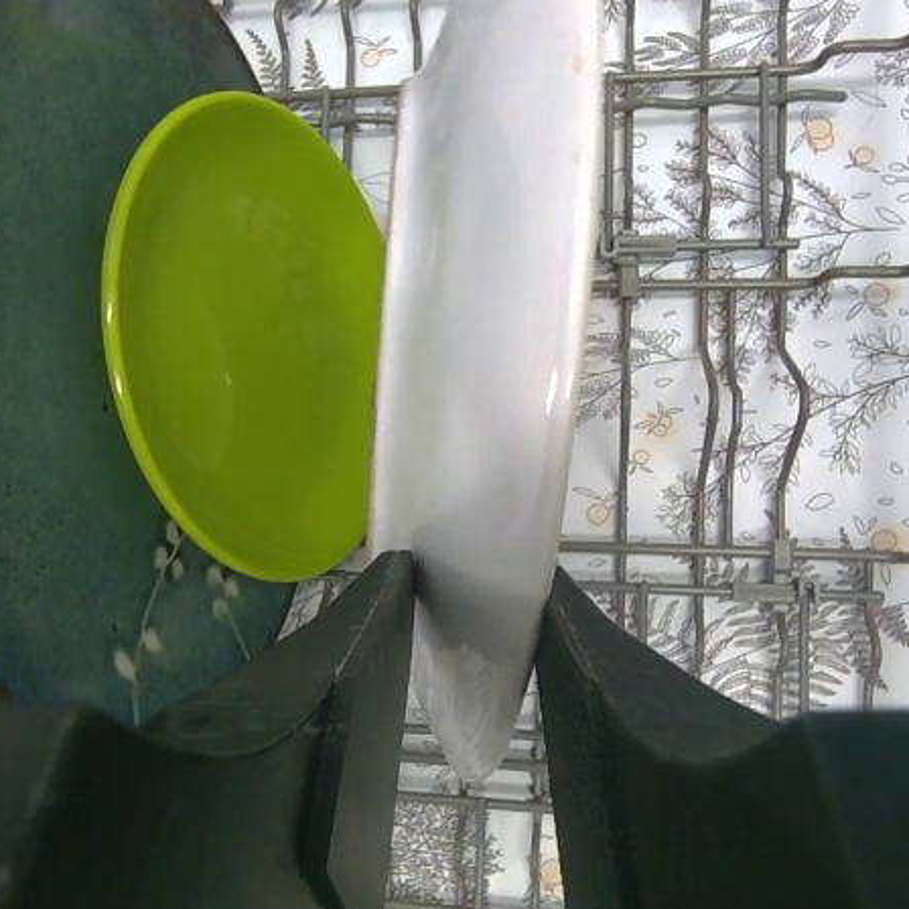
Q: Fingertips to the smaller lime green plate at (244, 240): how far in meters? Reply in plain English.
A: Distance from the fingertips to the smaller lime green plate at (244, 240): 0.147 m.
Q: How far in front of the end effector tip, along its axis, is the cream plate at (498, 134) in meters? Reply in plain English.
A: To be level with the cream plate at (498, 134), the gripper must still advance 0.035 m.
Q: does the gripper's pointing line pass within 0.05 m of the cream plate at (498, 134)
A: nope
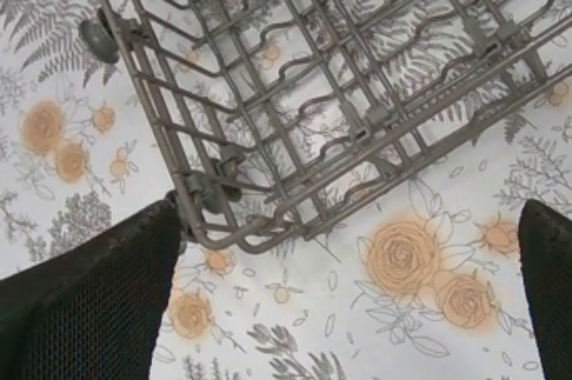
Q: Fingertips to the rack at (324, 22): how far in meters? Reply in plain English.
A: Distance from the fingertips to the rack at (324, 22): 0.265 m.
